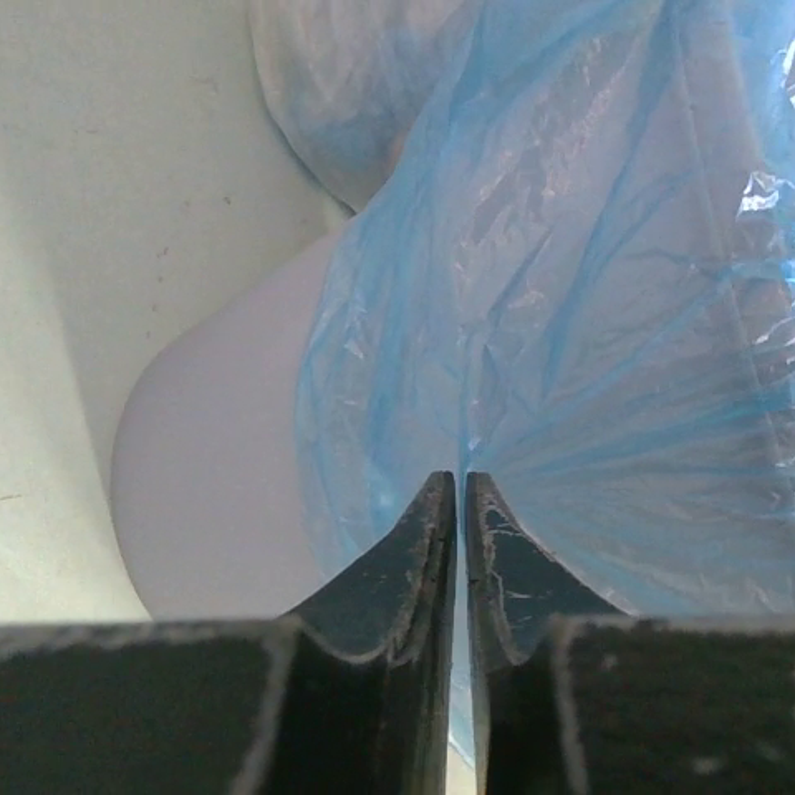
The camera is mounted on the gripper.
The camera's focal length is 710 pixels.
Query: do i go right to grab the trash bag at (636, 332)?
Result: yes
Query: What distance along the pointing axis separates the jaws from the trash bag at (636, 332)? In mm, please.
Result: 15 mm
